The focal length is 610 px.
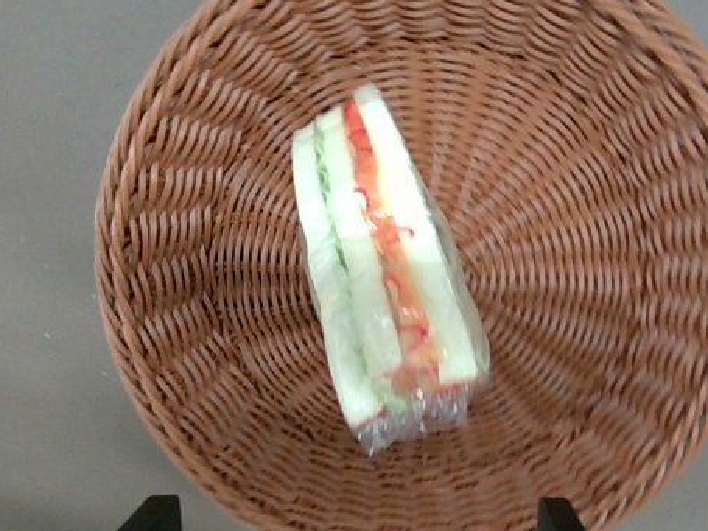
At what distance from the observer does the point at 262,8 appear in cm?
25.7

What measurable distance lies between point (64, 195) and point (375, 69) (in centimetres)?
17.3

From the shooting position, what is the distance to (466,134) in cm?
29.0

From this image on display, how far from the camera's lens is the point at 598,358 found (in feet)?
0.972

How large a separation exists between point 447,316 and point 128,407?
22.3cm

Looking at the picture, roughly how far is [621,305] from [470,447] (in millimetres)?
107

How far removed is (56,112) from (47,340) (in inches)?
4.73

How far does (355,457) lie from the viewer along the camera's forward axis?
1.051 ft

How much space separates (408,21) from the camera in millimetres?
279

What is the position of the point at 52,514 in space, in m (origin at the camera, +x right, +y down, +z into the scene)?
(-0.177, 0.147, 0.359)

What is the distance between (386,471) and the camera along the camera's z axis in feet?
1.040

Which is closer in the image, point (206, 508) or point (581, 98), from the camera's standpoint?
point (581, 98)

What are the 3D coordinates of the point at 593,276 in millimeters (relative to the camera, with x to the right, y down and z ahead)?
(119, 5, 289)

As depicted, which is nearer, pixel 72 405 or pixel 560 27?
pixel 560 27

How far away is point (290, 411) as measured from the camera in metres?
0.321

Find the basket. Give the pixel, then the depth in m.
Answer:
[592,243], 0.286 m

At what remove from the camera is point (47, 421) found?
0.350 meters

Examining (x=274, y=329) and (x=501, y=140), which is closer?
(x=501, y=140)
